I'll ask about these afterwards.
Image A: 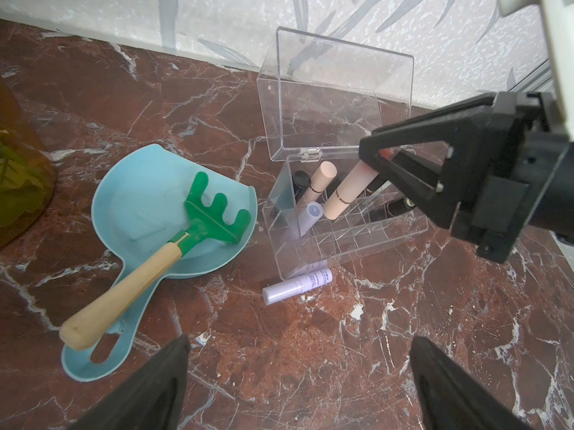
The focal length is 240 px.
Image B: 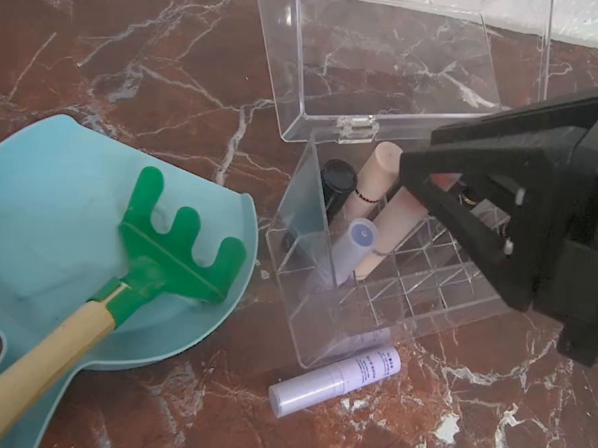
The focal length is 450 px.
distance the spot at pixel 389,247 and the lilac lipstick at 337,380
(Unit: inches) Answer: 3.0
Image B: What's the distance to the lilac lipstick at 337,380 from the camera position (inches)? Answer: 9.9
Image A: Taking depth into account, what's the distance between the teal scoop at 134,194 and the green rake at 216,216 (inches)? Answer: 3.4
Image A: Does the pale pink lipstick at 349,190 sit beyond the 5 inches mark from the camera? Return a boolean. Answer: True
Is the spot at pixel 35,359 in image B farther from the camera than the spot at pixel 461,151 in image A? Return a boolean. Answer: True
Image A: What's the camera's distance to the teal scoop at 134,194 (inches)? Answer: 10.1
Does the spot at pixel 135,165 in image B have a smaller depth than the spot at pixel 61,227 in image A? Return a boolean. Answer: False
